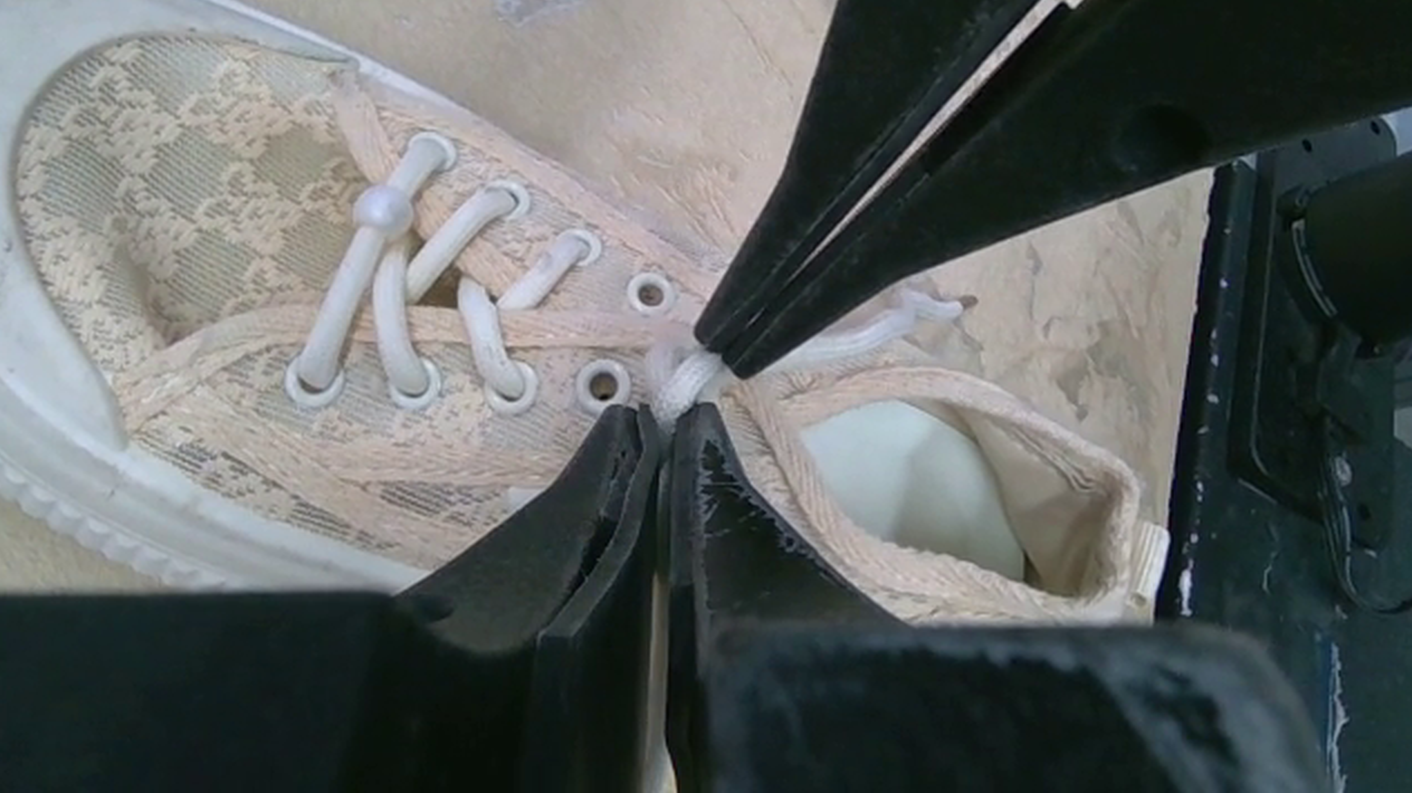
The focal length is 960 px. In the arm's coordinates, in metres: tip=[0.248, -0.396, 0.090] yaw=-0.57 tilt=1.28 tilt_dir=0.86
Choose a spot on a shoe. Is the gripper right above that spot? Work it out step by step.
Shoe: pixel (253, 311)
Going straight down, the gripper lands at: (668, 427)
Gap right in the picture ≈ -0.062 m
Gap up in the picture ≈ 0.017 m
Picture right, in the arm's axes = (cos(yaw), sin(yaw)) = (cos(-0.57), sin(-0.57)) = (0.842, -0.540)
Picture up, in the arm's axes = (-sin(yaw), cos(yaw)) = (0.540, 0.842)
Move = gap right × picture right + gap up × picture up = -0.062 × (0.842, -0.540) + 0.017 × (0.540, 0.842) = (-0.043, 0.048) m
New position = tip + move = (0.248, -0.396) + (-0.043, 0.048) = (0.205, -0.348) m
Distance to move = √((-0.043)² + 0.048²) = 0.064 m
Lined up (within 0.02 m)? 0.064 ≥ 0.02, so no
